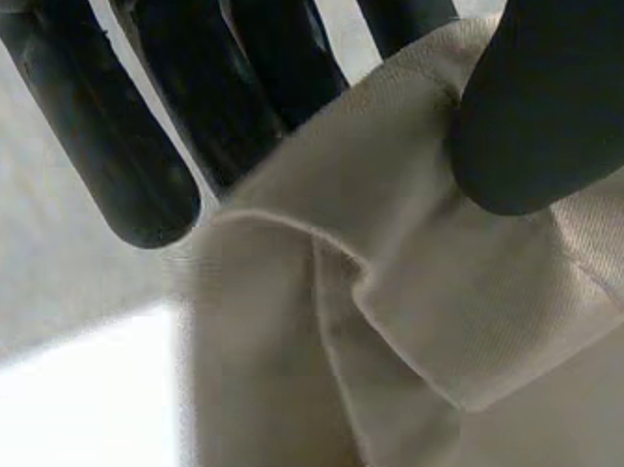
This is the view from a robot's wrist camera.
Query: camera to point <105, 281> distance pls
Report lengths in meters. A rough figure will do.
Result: 0.70
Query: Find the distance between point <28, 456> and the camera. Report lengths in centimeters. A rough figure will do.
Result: 50
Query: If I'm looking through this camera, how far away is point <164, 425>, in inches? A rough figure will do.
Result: 20
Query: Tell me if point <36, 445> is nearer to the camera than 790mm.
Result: yes
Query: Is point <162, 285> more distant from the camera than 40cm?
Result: yes
